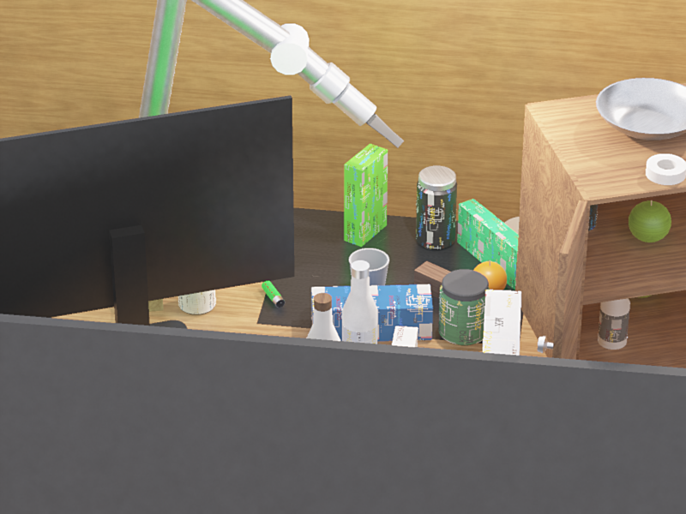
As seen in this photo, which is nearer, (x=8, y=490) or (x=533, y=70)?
(x=8, y=490)

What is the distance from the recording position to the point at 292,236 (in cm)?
391.1

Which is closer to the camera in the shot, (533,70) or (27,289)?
(27,289)

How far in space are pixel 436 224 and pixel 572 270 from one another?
2.110 feet

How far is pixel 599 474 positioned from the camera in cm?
358.6

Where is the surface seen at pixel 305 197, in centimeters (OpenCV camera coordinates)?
(-7.5, -12.1, 461.7)

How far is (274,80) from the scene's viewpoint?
4471 mm

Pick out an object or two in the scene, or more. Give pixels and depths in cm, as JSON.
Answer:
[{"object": "battery", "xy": [273, 294], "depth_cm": 409.6}, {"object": "monitor", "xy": [146, 210], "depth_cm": 379.5}]

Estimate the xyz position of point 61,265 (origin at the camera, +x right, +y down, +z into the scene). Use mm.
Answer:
(-470, 14, 3806)

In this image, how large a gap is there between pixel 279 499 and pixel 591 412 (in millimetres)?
542

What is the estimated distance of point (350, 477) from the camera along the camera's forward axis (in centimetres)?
365.7

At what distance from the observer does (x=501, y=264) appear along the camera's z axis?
4.149m

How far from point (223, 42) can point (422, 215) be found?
56.0cm

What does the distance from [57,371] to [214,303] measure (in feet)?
1.741

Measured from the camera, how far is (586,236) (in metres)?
3.682

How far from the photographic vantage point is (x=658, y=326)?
4.029 metres

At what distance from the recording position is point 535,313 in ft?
13.135
